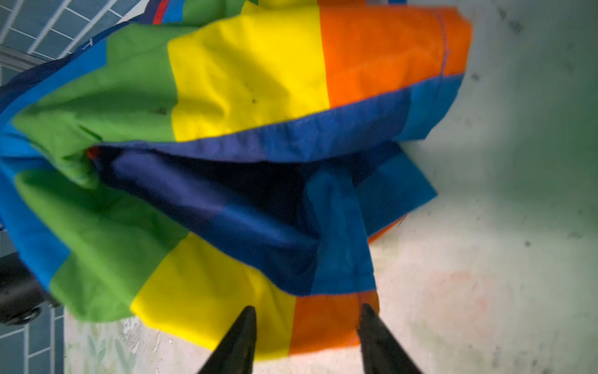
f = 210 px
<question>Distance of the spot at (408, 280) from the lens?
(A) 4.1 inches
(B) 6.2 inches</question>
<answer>B</answer>
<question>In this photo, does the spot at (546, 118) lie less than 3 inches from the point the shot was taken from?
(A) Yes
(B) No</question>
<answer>B</answer>
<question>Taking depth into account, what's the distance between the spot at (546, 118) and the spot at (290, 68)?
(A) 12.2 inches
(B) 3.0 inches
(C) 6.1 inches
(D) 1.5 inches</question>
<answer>C</answer>
